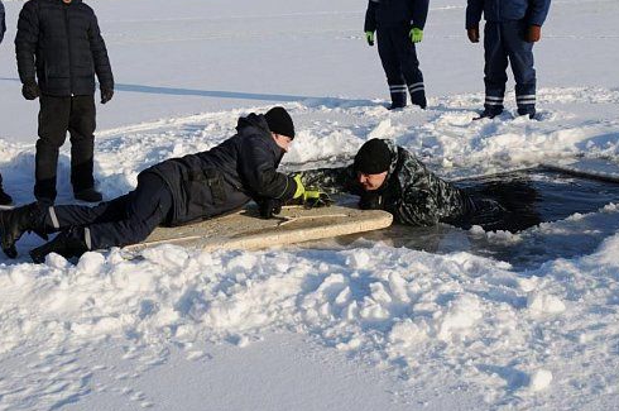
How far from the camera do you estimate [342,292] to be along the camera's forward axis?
3.50 m

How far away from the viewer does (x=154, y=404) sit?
9.19 ft

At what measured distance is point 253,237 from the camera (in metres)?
4.49

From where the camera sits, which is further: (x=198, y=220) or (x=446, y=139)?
(x=446, y=139)

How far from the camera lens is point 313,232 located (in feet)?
15.3

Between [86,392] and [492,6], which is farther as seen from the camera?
[492,6]

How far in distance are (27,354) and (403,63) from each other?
652cm

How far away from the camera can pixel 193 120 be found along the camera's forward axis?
29.1ft

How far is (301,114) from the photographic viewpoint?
8816mm

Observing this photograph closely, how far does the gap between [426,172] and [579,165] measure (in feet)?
6.29

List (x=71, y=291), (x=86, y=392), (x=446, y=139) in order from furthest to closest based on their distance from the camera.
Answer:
1. (x=446, y=139)
2. (x=71, y=291)
3. (x=86, y=392)

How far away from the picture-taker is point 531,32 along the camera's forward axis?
7.88 metres

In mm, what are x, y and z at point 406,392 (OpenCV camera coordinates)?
(331, 641, 2845)

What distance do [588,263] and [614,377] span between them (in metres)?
1.24

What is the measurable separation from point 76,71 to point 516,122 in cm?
395

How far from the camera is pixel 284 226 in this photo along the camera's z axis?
4.70 meters

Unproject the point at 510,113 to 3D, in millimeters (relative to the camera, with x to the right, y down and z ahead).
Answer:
(2008, -918, 8340)

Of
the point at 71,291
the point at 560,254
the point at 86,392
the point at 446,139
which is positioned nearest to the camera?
the point at 86,392

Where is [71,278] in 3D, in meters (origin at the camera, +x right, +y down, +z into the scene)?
(-1.05, 0.32, 3.64)

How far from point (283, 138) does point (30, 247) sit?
1.58 metres

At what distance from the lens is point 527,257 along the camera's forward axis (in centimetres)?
438

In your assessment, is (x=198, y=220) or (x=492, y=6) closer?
(x=198, y=220)

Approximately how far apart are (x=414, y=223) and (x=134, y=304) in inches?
80.0
